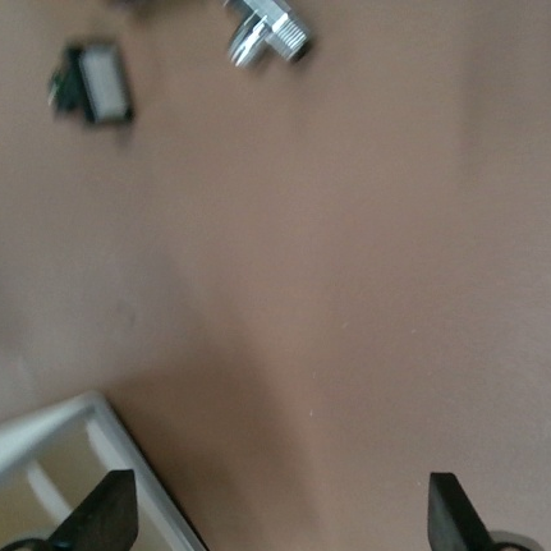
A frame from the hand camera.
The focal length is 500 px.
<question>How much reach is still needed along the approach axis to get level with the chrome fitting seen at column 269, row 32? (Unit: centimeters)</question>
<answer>11.6 centimeters</answer>
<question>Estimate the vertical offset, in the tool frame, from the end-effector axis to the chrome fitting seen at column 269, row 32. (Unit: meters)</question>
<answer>0.202 meters up</answer>
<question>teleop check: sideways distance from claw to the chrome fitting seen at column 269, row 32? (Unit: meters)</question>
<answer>0.014 meters left</answer>
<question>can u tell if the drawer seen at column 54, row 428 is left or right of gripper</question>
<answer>left</answer>
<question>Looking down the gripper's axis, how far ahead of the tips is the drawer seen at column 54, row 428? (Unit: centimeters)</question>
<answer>26.6 centimeters</answer>
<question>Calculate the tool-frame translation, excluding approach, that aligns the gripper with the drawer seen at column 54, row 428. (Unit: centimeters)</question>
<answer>21.9 centimeters left; 6.5 centimeters down</answer>
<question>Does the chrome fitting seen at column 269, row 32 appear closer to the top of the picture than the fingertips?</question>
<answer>yes</answer>
